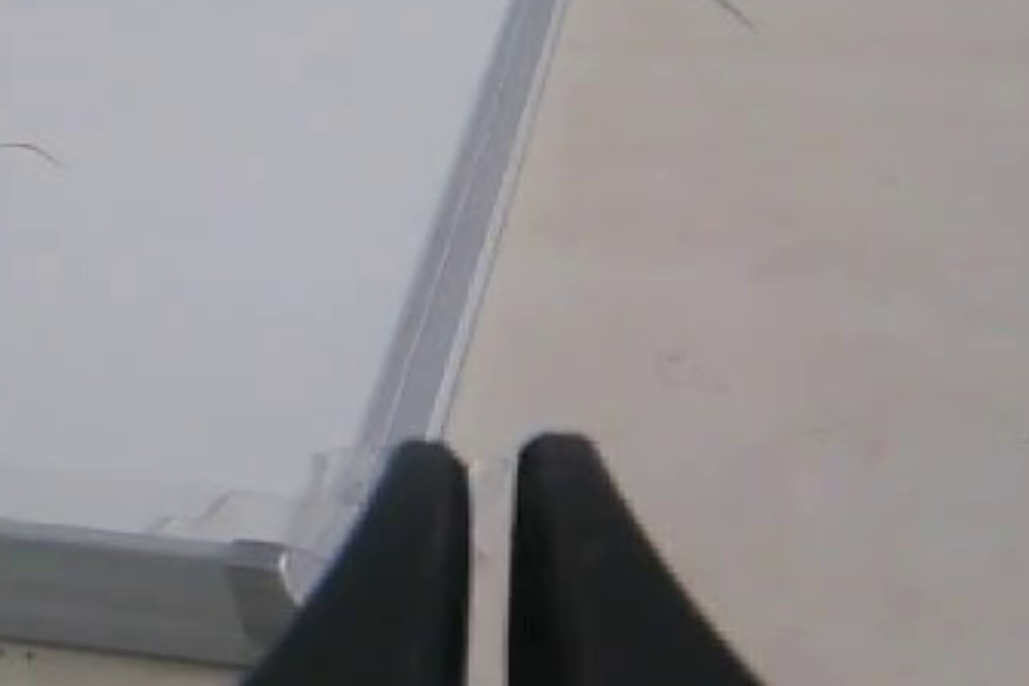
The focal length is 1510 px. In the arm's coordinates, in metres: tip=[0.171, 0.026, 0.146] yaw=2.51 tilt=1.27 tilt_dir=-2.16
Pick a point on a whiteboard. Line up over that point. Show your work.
Whiteboard: pixel (75, 206)
Where the gripper would land: below the picture
Gap right in the picture ≈ -0.124 m
Gap up in the picture ≈ 0.225 m
Picture right, in the arm's axes = (cos(yaw), sin(yaw)) = (cos(2.51), sin(2.51)) = (-0.807, 0.590)
Picture up, in the arm's axes = (-sin(yaw), cos(yaw)) = (-0.590, -0.807)
Move = gap right · picture right + gap up · picture up = -0.124 · (-0.807, 0.590) + 0.225 · (-0.590, -0.807) = (-0.033, -0.255) m
Goal = tip + move = (0.171, 0.026) + (-0.033, -0.255) = (0.138, -0.229) m
Length of the move = √((-0.033)² + (-0.255)²) = 0.257 m
Lined up before the move (within 0.02 m)? 0.257 ≥ 0.02, so no
